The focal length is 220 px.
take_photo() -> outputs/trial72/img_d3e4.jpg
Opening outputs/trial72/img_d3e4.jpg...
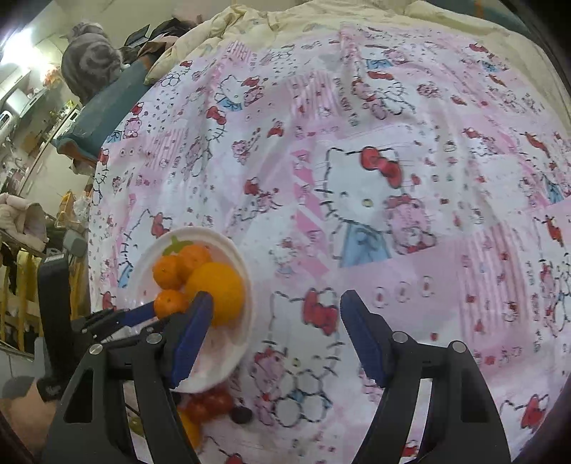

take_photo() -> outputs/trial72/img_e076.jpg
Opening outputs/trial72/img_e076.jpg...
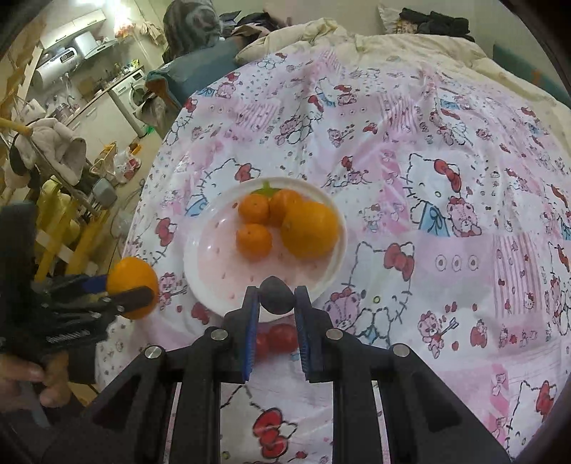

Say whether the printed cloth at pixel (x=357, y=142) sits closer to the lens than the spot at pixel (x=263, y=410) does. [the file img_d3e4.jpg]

No.

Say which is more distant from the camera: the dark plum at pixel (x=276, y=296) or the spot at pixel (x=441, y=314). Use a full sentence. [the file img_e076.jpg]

For the dark plum at pixel (x=276, y=296) versus the spot at pixel (x=441, y=314), the deeper object is the spot at pixel (x=441, y=314).

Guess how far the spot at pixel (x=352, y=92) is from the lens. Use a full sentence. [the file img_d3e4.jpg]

The spot at pixel (x=352, y=92) appears at a camera distance of 0.248 m.

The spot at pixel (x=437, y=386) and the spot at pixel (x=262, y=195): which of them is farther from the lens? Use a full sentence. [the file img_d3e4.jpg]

Ranking the spot at pixel (x=437, y=386) and the spot at pixel (x=262, y=195) by depth, the farther comes out as the spot at pixel (x=262, y=195).

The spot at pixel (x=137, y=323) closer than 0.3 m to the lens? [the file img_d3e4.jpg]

Yes.

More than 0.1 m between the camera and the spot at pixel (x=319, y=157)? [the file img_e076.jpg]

Yes.

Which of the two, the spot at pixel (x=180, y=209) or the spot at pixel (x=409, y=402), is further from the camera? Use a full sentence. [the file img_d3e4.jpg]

Of the spot at pixel (x=180, y=209) and the spot at pixel (x=409, y=402), the more remote from the camera is the spot at pixel (x=180, y=209).

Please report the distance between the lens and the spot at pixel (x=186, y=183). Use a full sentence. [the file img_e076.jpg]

The spot at pixel (x=186, y=183) lies at roughly 0.347 m from the camera.

